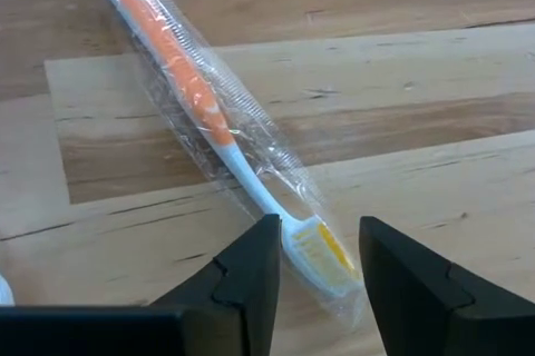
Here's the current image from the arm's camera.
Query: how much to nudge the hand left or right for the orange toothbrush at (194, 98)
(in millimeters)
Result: left by 38
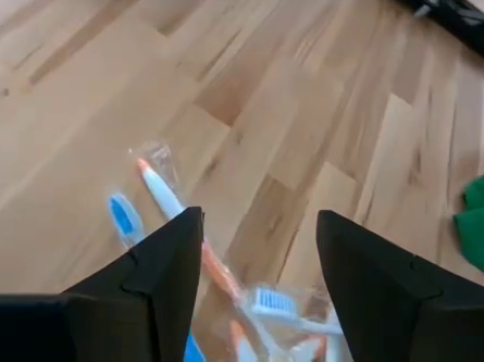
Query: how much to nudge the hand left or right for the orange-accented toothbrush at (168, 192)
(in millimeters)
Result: left by 54
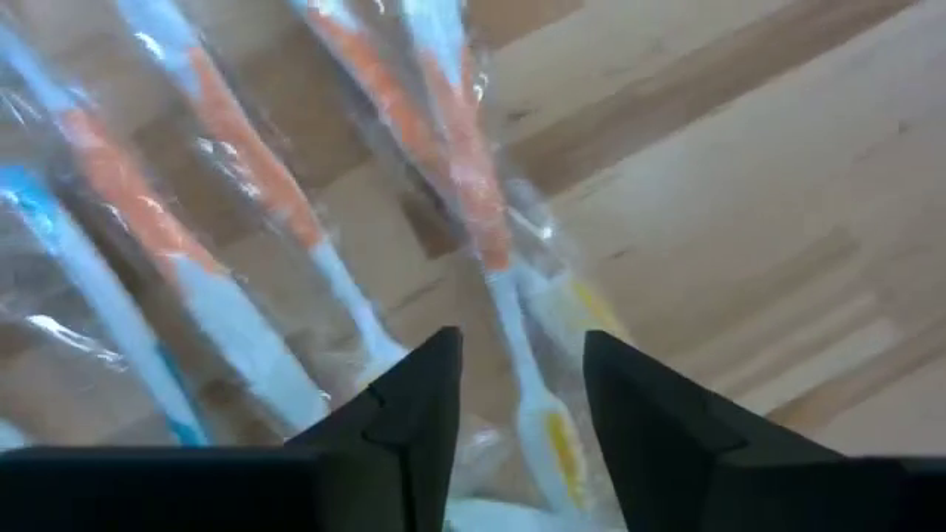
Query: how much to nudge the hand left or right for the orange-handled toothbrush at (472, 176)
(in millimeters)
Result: left by 11
